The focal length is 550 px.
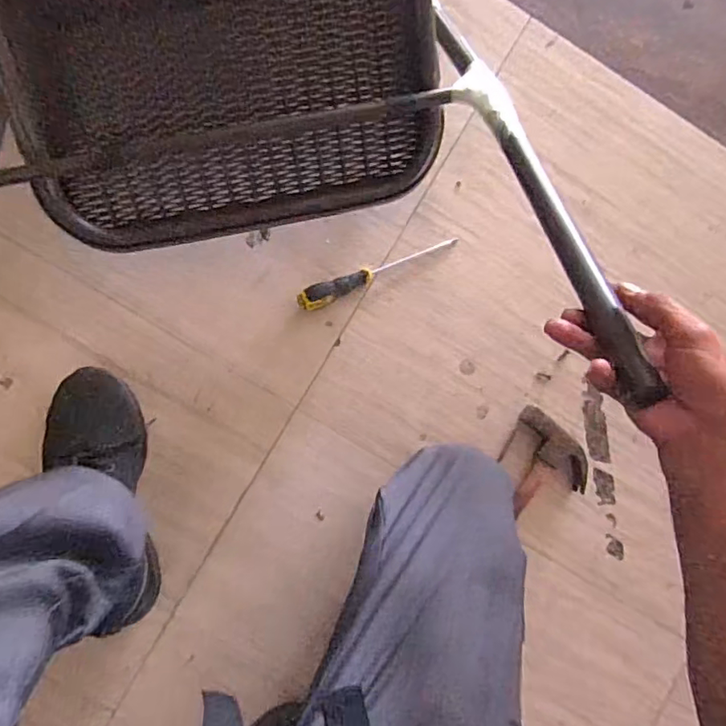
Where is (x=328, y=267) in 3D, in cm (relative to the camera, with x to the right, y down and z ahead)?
(-4.2, -11.4, 65.4)

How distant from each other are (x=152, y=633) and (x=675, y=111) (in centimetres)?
94.1

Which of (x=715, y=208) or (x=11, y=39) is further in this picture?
(x=715, y=208)

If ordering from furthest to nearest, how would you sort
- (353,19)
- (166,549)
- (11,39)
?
(166,549)
(353,19)
(11,39)

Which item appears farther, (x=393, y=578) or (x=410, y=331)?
(x=410, y=331)

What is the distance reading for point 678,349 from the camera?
0.368 meters

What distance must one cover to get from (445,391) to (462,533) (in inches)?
8.01

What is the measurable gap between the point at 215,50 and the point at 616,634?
2.654ft

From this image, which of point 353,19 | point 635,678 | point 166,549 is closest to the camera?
point 353,19

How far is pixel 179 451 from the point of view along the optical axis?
2.077 feet

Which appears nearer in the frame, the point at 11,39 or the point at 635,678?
the point at 11,39

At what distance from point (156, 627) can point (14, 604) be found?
0.336m

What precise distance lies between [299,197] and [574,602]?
59.9 centimetres

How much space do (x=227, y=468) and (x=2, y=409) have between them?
0.262 m

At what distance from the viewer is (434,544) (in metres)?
0.517

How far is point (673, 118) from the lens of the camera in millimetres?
750

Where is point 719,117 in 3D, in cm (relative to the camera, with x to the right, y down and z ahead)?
(48.8, -33.7, 75.9)

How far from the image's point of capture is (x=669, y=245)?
0.750m

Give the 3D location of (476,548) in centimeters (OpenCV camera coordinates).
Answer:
(10.4, 17.0, 51.6)

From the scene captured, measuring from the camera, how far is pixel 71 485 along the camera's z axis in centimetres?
45.5

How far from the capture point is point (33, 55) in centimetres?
48.2

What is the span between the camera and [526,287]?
69.0cm

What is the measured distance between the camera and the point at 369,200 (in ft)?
2.083
